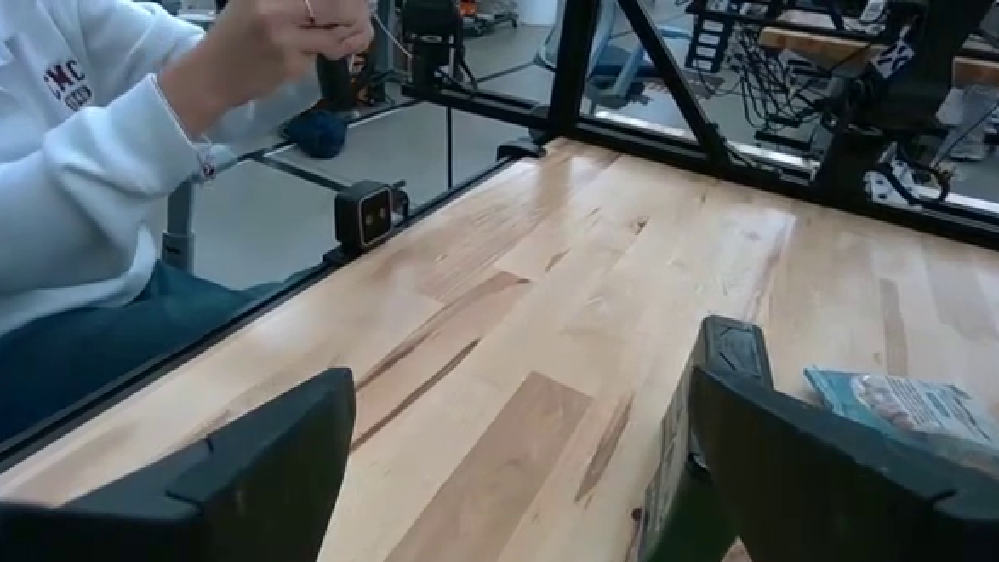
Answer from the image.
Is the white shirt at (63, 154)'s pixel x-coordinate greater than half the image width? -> no
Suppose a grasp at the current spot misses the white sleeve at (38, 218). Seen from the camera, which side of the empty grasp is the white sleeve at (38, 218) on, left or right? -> left
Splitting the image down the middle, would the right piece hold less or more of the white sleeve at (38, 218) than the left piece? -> less
